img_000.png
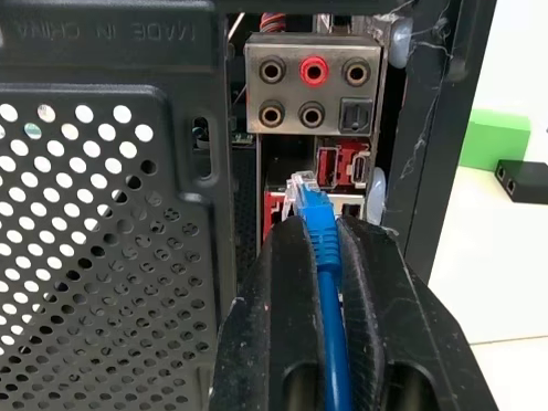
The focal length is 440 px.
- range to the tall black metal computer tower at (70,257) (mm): 145
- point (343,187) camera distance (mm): 135
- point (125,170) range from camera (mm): 128
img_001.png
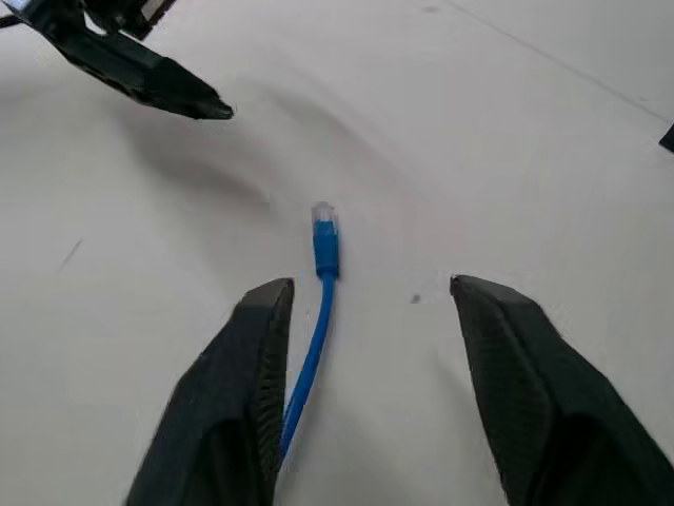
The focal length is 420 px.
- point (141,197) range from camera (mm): 220
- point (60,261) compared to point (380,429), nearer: point (380,429)
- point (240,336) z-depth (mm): 71
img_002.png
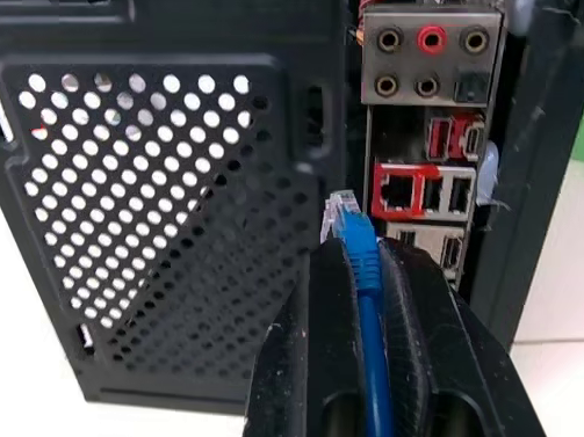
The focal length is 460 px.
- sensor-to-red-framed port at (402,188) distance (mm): 147
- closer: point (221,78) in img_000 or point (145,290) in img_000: point (221,78) in img_000
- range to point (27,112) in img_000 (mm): 118
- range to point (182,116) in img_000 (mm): 122
